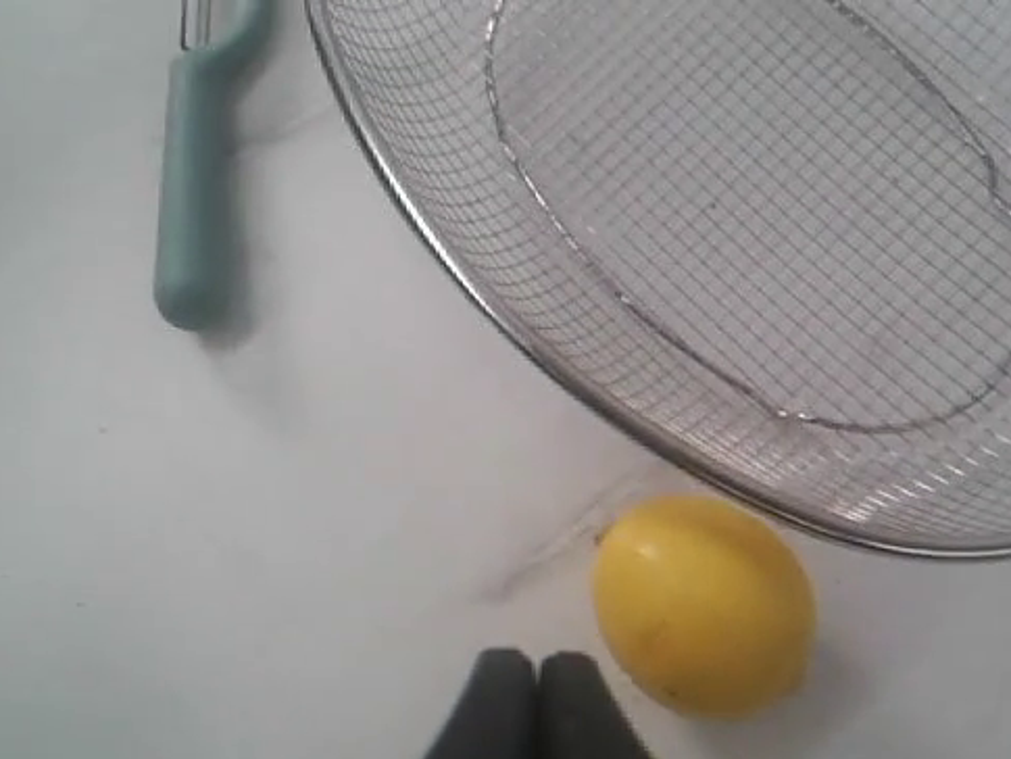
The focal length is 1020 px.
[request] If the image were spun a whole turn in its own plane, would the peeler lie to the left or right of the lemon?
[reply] left
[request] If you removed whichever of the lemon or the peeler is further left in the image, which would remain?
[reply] the lemon
